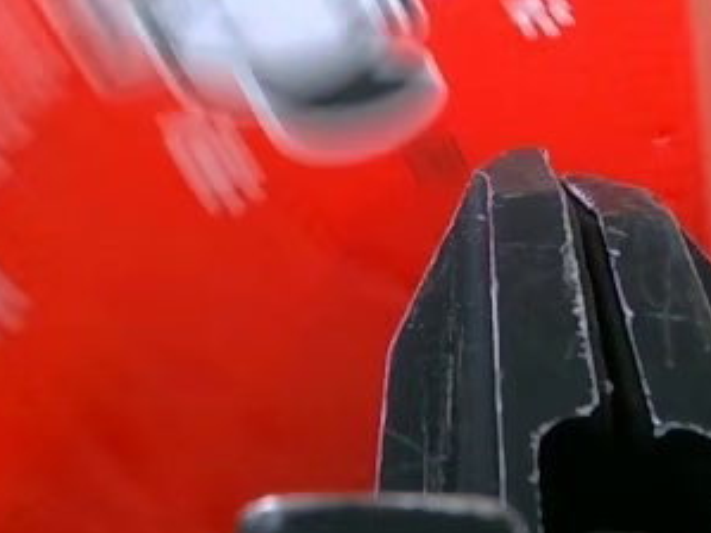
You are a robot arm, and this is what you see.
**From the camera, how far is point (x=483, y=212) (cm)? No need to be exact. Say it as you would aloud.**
Eight centimetres.

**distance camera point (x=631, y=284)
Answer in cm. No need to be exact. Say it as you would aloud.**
Seven centimetres.

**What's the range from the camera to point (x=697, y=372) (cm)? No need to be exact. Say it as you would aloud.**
Seven centimetres.

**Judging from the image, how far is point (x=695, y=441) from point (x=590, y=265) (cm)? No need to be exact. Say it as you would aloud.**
Two centimetres.

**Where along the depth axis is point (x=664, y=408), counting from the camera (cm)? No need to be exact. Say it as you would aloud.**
Six centimetres.

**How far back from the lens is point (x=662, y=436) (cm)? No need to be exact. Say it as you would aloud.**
Six centimetres.

